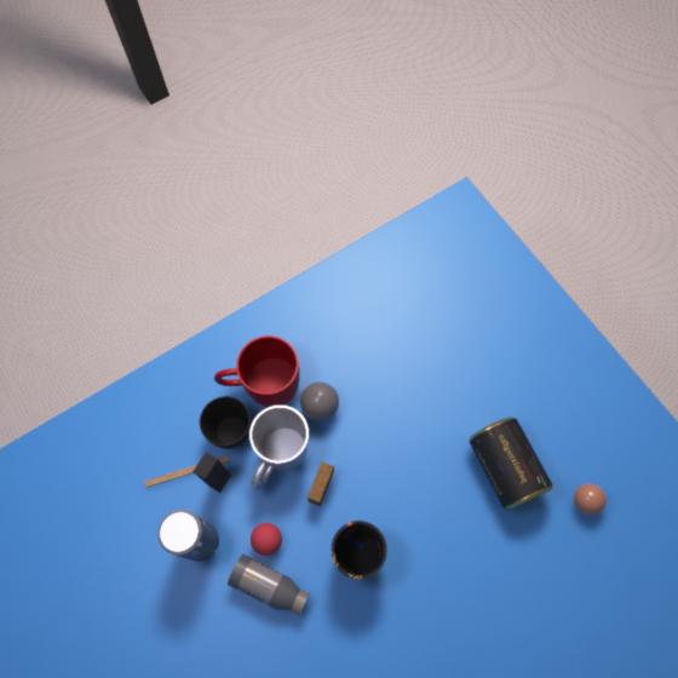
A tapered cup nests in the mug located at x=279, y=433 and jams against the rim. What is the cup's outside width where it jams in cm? 7.2
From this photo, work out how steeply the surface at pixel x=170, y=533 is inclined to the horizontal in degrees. 0
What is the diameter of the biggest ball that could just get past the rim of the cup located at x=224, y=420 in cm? 6.7
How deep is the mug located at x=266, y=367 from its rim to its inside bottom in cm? 7.7
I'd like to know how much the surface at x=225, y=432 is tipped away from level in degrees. 0
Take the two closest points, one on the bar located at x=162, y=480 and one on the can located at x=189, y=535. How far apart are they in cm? 6.8
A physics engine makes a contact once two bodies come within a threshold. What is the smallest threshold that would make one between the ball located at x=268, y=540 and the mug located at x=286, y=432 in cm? 4.4
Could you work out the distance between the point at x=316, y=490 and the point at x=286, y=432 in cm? 10.8
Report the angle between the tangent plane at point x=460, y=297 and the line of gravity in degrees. 90
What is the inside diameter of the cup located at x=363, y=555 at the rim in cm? 6.2
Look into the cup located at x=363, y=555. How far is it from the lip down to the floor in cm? 8.7
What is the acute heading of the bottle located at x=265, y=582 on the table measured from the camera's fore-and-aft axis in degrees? 64
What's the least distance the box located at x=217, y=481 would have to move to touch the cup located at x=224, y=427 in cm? 2.0
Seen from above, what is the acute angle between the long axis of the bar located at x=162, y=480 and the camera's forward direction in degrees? 73
